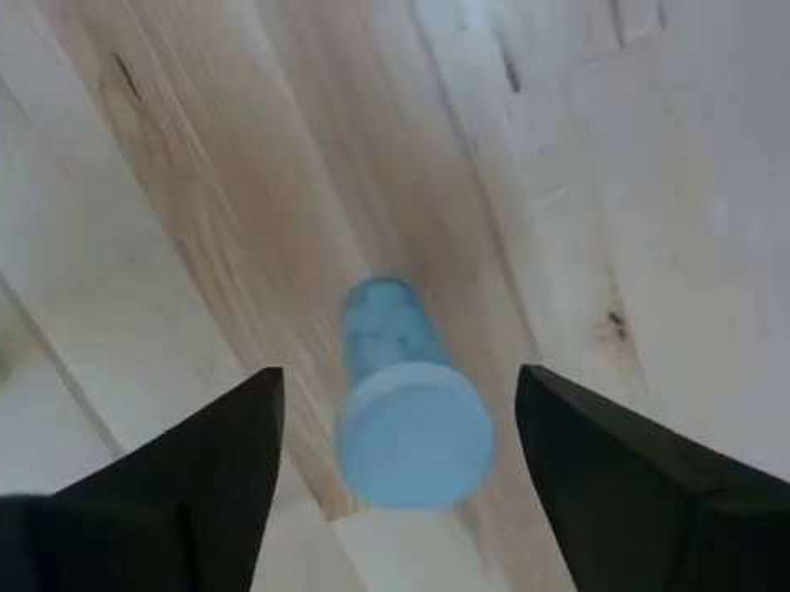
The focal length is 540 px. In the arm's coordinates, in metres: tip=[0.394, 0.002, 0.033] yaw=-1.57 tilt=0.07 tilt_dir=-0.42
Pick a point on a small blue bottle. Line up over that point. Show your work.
Small blue bottle: pixel (399, 390)
Going straight down, the gripper lands at: (404, 390)
Offset right in the image ≈ -0.004 m
Offset up in the image ≈ 0.012 m
Image right, in the arm's axes = (cos(yaw), sin(yaw)) = (cos(-1.57), sin(-1.57)) = (0.001, -1.000)
Image up, in the arm's axes = (-sin(yaw), cos(yaw)) = (1.000, 0.001)
Move = offset right × image right + offset up × image up = -0.004 × (0.001, -1.000) + 0.012 × (1.000, 0.001) = (0.012, 0.004) m
New position = tip + move = (0.394, 0.002) + (0.012, 0.004) = (0.406, 0.006) m
Distance to move = √(0.012² + 0.004²) = 0.013 m
Lined up already (within 0.02 m)? 0.013 < 0.02, so yes
